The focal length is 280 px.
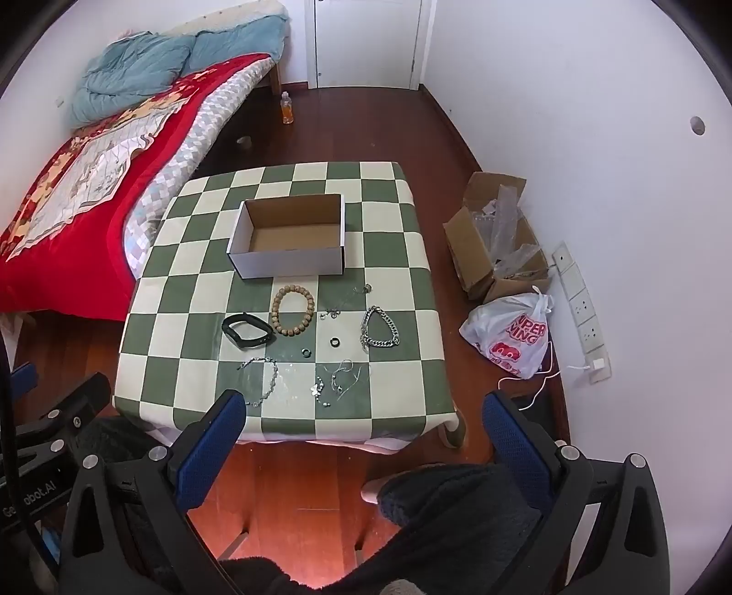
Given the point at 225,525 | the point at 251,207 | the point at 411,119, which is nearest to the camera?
the point at 251,207

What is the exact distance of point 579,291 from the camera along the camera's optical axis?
67.5 centimetres

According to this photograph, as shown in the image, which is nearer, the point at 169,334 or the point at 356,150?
the point at 169,334

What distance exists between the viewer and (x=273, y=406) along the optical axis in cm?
36.4

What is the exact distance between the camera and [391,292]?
453 millimetres

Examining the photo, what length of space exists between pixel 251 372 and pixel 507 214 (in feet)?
3.201

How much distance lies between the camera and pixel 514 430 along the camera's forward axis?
0.079 m

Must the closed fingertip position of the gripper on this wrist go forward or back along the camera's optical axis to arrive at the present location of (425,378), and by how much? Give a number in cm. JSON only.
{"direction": "forward", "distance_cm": 26.4}

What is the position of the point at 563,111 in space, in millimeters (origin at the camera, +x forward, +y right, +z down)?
(565, 647, -646)

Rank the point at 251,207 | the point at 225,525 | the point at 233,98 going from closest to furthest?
the point at 251,207
the point at 225,525
the point at 233,98

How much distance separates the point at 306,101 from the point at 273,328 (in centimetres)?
210.7

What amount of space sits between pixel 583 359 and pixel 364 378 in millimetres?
717

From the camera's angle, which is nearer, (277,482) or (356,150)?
(277,482)

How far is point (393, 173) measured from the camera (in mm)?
595

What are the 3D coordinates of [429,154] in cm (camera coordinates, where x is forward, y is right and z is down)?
(139.4, 37.2, -88.8)

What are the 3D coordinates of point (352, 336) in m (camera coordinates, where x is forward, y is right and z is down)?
(0.417, -0.018, 0.039)

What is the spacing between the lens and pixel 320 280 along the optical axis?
457mm

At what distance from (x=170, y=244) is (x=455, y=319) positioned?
0.876m

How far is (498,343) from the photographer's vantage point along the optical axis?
776 millimetres

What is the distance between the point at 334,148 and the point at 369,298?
1.280 m

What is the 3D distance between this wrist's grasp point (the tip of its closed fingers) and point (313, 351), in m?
0.286

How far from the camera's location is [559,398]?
75.2cm

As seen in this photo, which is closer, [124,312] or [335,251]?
[335,251]

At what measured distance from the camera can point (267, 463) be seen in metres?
0.699

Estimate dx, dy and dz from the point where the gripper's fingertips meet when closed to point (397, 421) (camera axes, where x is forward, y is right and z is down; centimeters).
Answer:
(23.6, 4.4, 11.5)

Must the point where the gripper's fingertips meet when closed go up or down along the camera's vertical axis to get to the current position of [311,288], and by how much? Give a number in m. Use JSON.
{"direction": "up", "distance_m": 0.073}

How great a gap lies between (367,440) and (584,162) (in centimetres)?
92.6
